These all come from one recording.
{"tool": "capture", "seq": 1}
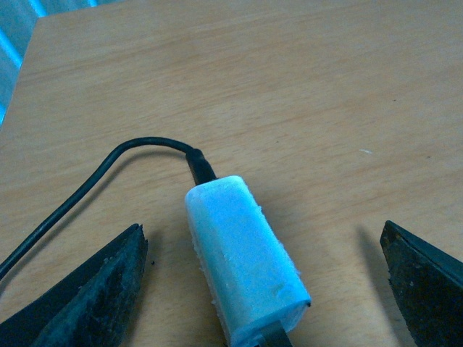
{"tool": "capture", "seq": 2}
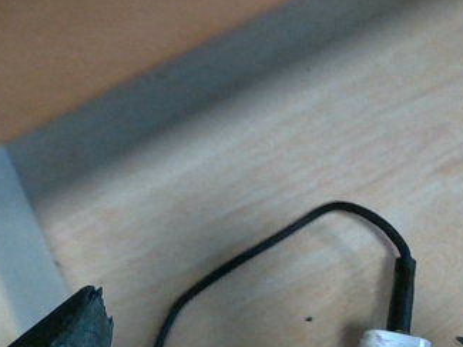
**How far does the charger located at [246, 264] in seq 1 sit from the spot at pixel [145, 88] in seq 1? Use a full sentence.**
Going straight from the spot at pixel [145, 88] in seq 1 to the charger located at [246, 264] in seq 1 covers 161 mm.

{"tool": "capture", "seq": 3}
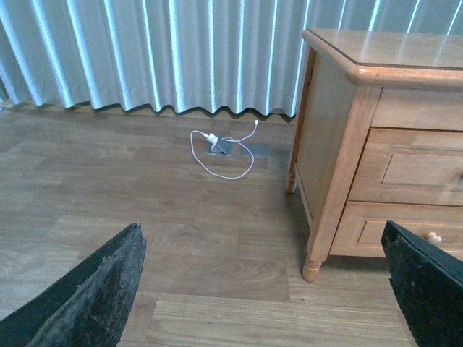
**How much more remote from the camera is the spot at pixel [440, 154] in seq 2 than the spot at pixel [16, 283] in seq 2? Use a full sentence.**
Taking the spot at pixel [16, 283] in seq 2 as the reference, the spot at pixel [440, 154] in seq 2 is farther away by 67 mm.

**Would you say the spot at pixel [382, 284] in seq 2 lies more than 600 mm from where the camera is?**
No

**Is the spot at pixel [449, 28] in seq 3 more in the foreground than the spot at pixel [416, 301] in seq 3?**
No

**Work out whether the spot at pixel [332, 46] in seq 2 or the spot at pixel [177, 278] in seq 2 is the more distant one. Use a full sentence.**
Depth comparison of the spot at pixel [332, 46] in seq 2 and the spot at pixel [177, 278] in seq 2: the farther is the spot at pixel [332, 46] in seq 2.

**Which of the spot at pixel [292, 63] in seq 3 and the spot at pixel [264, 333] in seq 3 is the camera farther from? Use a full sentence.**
From the camera's viewpoint, the farther of the spot at pixel [292, 63] in seq 3 and the spot at pixel [264, 333] in seq 3 is the spot at pixel [292, 63] in seq 3.

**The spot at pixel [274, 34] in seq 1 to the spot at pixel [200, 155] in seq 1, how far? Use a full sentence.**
The actual distance between the spot at pixel [274, 34] in seq 1 and the spot at pixel [200, 155] in seq 1 is close to 156 mm.

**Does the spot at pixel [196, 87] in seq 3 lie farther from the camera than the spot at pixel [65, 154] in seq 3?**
Yes

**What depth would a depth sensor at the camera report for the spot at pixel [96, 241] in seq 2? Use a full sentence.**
The depth of the spot at pixel [96, 241] in seq 2 is 251 mm.

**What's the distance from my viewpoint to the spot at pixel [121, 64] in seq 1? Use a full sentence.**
The scene depth at the spot at pixel [121, 64] in seq 1 is 231 mm.

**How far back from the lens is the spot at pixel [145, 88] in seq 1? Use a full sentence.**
In camera coordinates, the spot at pixel [145, 88] in seq 1 has a depth of 205 mm.

